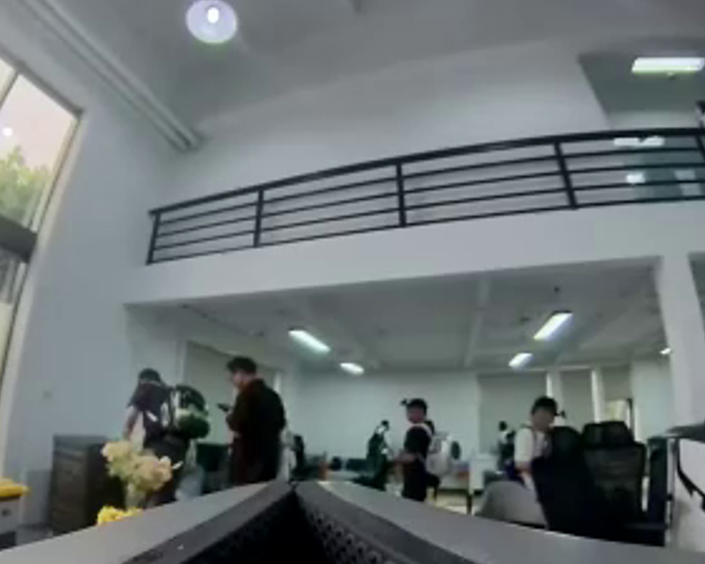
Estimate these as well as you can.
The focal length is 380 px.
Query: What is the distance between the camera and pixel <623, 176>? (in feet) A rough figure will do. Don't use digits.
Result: ten feet
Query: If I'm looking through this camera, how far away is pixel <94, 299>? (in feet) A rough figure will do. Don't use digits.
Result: eleven feet
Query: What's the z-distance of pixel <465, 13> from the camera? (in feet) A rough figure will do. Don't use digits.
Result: thirteen feet
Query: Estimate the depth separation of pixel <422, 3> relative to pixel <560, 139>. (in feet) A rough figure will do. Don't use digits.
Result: three feet
